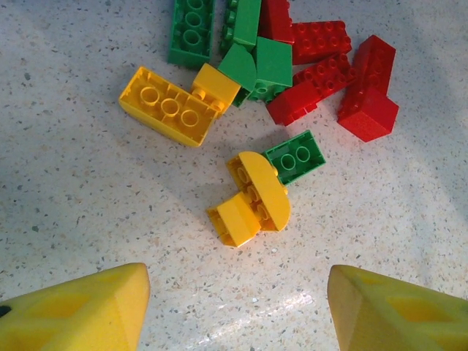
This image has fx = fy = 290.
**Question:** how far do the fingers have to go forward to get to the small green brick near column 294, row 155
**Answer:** 0.146 m

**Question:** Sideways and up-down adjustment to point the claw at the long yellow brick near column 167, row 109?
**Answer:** left: 0.052 m and up: 0.022 m

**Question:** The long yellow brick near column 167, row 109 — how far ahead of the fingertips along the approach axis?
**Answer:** 0.137 m

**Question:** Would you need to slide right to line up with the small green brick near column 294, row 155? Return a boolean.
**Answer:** true

